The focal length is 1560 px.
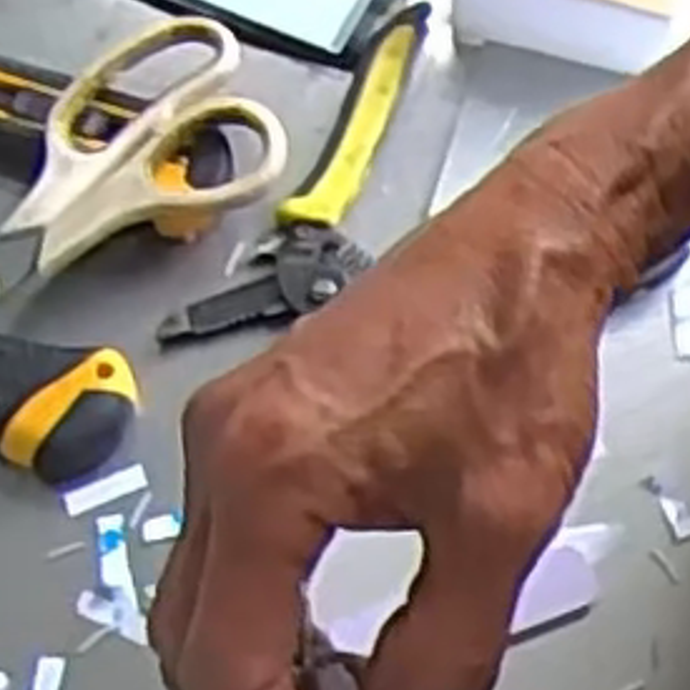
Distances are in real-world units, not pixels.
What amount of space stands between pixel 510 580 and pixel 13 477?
9.58 inches

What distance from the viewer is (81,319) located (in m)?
0.528

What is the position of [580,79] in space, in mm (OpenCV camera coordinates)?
(87, -98, 568)

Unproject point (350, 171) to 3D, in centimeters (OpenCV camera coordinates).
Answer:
(0.2, -6.0, 53.9)

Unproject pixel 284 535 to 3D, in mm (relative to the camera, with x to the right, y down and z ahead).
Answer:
(-11, 36, 309)

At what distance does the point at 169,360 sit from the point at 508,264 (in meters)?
0.227

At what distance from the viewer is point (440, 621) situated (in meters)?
0.320

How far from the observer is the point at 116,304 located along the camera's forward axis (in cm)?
53.3

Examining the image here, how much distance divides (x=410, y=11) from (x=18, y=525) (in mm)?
227

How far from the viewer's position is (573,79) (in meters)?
0.568

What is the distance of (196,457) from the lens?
0.332 m

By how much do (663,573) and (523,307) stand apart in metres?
0.201

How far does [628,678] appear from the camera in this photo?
477 millimetres

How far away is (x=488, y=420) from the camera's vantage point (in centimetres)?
31.4

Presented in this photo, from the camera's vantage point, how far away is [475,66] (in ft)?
1.878

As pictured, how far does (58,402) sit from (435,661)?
0.716 feet

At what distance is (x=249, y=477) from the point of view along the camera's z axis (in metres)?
0.307
